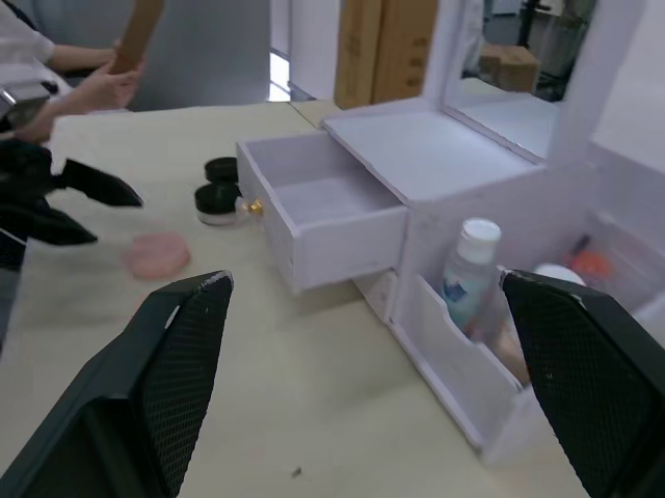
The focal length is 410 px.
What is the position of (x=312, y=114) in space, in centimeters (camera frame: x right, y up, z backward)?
(-3.6, 23.7, -73.0)

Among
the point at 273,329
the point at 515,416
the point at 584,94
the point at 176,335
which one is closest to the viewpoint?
the point at 176,335

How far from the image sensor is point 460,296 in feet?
0.863

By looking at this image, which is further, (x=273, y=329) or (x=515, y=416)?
(x=273, y=329)

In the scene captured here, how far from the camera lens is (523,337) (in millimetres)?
93

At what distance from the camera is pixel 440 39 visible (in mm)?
364

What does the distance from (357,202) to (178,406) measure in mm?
278

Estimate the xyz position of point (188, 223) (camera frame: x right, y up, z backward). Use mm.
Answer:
(-152, 25, -431)

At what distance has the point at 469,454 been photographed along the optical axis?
24.6 centimetres

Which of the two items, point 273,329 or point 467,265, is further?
point 273,329

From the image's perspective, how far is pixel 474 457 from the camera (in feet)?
0.805

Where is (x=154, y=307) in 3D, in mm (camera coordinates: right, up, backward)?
(-32, -11, -73)

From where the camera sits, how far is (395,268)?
0.946ft

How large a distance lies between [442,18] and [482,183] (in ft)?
0.584

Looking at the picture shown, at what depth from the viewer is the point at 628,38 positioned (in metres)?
0.249

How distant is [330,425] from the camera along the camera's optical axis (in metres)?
0.256

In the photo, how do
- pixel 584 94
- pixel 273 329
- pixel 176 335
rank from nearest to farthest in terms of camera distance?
pixel 176 335
pixel 584 94
pixel 273 329

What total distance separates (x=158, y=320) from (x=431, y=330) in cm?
22.9

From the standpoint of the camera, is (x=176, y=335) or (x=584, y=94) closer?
(x=176, y=335)

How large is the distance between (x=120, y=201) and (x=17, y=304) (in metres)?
0.112

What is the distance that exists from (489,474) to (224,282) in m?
0.221

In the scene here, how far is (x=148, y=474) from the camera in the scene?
0.204 feet

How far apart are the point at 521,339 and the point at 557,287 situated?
0.020 m
